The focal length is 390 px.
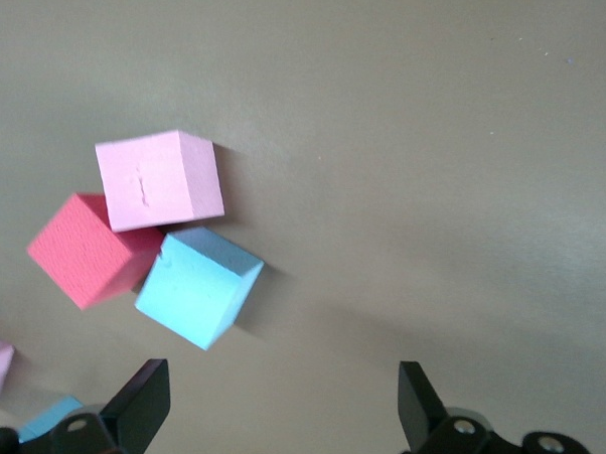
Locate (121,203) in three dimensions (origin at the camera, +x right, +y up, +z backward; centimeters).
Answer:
(-12.5, 1.6, -27.0)

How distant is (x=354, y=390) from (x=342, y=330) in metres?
0.051

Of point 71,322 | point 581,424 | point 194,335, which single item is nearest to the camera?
point 194,335

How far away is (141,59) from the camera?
321mm

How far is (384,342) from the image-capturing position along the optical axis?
31.0 centimetres

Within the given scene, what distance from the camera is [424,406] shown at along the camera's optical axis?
0.115 meters

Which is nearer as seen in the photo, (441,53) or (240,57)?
(441,53)

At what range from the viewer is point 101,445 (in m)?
0.094

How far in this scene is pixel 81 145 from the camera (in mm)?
335

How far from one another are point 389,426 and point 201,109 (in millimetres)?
301

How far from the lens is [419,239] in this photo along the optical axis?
0.299m

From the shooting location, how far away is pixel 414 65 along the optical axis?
0.290 metres

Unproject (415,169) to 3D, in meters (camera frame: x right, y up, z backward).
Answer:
(0.085, 0.043, -0.296)

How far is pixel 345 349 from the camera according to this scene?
1.034ft

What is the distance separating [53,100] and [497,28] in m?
0.359

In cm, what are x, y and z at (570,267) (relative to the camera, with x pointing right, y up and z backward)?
(19.9, -3.0, -28.5)

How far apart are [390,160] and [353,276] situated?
0.309ft

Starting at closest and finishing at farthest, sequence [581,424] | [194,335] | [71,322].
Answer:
[194,335] → [581,424] → [71,322]

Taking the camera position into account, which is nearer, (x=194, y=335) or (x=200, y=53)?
(x=194, y=335)

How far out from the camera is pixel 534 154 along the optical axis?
282 millimetres

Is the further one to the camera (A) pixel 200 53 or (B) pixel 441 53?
(A) pixel 200 53

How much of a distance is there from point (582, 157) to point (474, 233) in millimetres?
92

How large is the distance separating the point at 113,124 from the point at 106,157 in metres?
0.076
